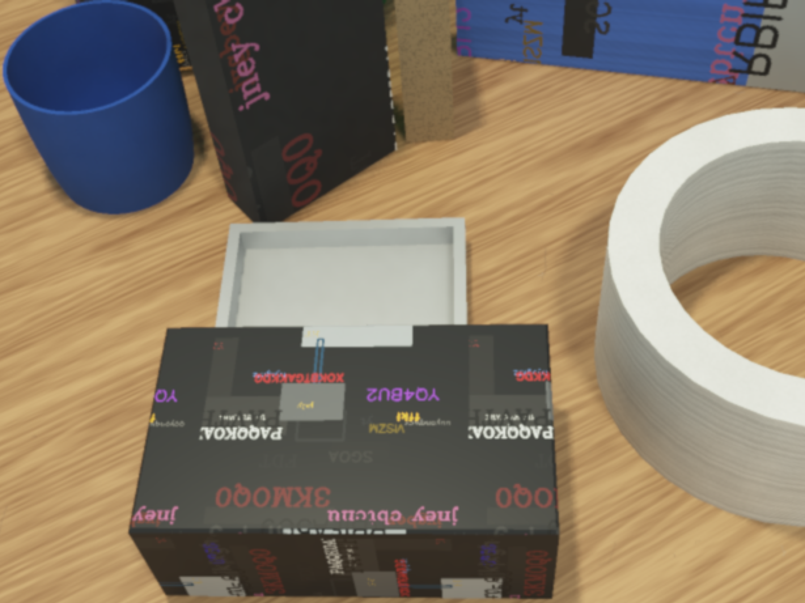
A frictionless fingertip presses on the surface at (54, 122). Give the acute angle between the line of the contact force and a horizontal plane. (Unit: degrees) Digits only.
0

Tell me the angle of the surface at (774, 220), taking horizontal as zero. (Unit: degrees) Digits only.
90

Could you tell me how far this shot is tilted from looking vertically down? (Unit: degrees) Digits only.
37

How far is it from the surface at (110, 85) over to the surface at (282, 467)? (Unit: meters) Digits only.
0.177

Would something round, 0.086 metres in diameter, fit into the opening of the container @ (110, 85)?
No

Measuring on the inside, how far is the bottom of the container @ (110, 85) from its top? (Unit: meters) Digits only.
0.041

